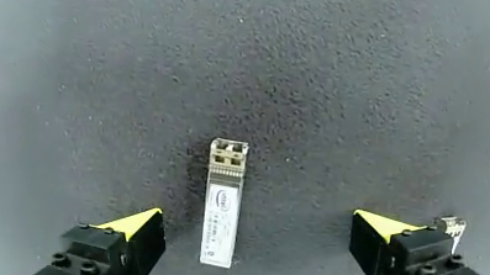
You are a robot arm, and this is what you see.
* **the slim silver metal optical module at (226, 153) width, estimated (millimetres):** 14
